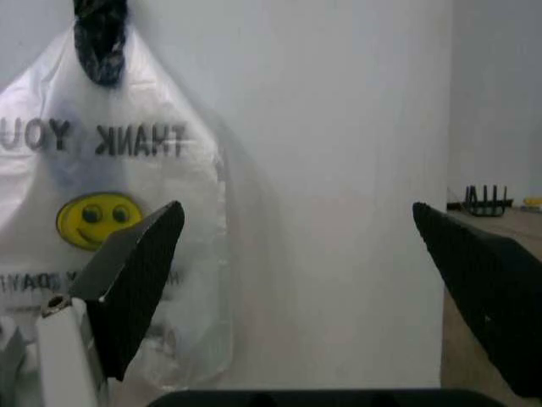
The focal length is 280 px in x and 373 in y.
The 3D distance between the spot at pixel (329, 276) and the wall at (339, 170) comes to 12 centimetres.
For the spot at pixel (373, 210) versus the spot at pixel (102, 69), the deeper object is the spot at pixel (373, 210).
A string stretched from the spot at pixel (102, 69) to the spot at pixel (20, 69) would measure 11 centimetres.
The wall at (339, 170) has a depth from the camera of 40 centimetres.
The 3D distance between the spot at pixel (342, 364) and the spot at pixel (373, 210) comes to 18 centimetres.
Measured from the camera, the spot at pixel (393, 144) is 41 centimetres away.
